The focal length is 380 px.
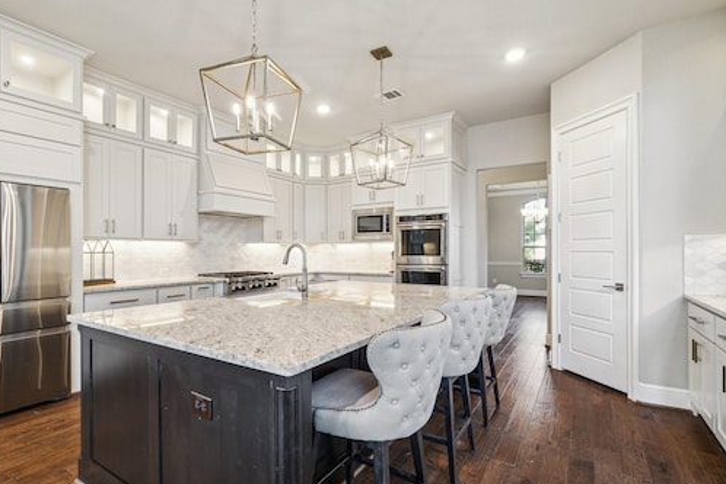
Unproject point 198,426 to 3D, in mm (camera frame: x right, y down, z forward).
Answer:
(-619, 692, 1390)

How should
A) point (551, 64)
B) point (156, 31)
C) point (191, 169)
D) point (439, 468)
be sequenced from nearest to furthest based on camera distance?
1. point (439, 468)
2. point (156, 31)
3. point (551, 64)
4. point (191, 169)

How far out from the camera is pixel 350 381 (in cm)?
174

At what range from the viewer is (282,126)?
540cm

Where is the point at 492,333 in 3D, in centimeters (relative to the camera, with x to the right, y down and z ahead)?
(89, 64, 278)

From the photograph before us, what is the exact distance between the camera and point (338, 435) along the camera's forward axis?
1.41 meters

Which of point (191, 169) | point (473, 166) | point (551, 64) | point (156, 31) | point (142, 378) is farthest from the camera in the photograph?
point (473, 166)

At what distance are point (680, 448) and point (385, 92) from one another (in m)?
3.76

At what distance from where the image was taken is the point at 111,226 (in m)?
3.63

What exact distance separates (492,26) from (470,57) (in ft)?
1.58

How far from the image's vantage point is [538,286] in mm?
10539

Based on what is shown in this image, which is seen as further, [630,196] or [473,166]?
[473,166]

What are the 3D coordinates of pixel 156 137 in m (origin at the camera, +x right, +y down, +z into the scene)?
(-2.33, -1.17, 4.15)

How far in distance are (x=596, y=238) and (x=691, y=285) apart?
2.41ft

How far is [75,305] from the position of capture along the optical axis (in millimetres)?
3064

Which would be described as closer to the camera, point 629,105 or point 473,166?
point 629,105

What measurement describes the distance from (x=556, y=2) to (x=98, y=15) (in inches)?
129

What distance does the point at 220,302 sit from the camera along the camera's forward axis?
7.70ft

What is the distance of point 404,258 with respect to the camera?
5218mm

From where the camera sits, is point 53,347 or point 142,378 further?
point 53,347

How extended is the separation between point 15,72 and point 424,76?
11.6 ft

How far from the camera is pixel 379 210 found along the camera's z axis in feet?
18.6

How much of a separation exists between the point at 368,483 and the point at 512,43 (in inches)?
135
